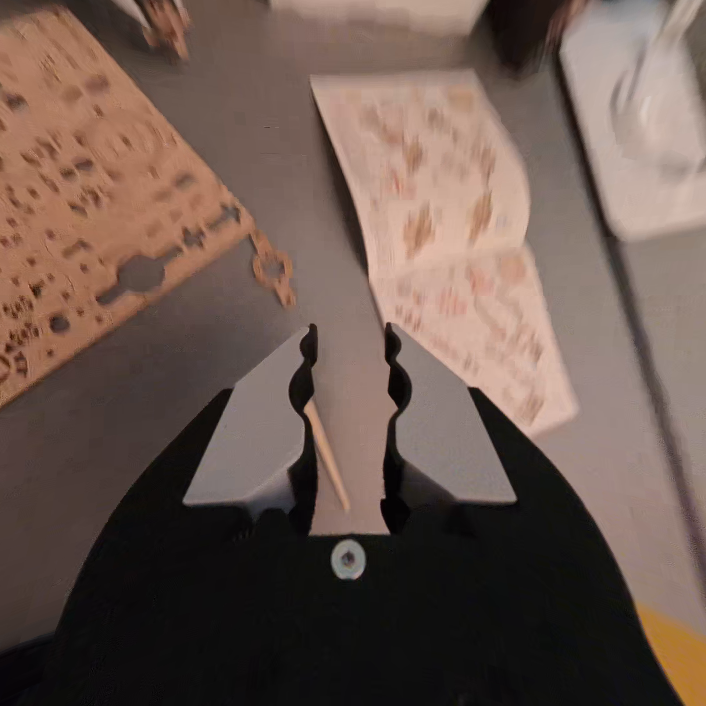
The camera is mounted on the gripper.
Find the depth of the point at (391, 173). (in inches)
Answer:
Somewhere near 8.2 in.
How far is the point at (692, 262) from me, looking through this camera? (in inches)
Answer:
Roughly 11.9 in.
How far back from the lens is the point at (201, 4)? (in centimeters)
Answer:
It's roughly 19.8 cm from the lens.
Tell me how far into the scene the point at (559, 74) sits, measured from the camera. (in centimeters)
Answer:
Depth: 27.6 cm.
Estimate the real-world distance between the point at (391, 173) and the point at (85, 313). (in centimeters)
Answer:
Somewhere around 20.9 cm.
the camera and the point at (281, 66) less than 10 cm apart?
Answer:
No.
